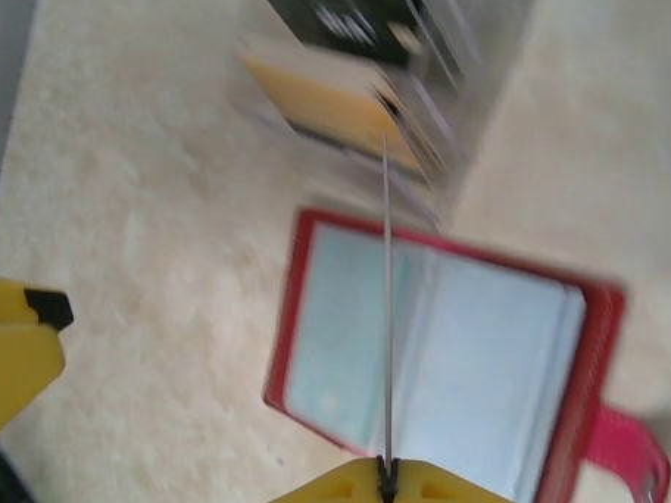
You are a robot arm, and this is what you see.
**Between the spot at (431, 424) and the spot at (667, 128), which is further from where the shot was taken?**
the spot at (431, 424)

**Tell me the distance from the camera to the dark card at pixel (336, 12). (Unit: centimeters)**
22.6 centimetres

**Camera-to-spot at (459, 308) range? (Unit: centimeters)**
22.7 centimetres

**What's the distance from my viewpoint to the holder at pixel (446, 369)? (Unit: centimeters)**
22.7 centimetres

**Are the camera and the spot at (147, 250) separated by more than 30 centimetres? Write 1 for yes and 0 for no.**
1

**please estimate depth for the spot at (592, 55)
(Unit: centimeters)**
20.8 centimetres

